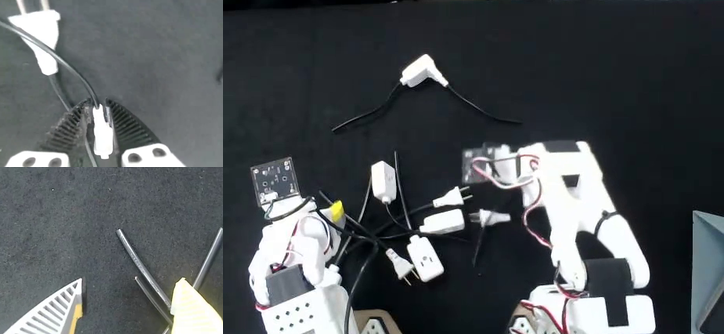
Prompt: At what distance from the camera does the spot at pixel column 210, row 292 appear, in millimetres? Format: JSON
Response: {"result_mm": 167}

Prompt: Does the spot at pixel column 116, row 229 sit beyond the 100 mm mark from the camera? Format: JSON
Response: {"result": true}

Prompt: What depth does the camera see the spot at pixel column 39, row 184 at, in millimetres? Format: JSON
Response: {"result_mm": 184}

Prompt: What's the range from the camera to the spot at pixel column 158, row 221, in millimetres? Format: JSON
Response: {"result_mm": 178}

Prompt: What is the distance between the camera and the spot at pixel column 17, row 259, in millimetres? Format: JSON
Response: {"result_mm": 171}

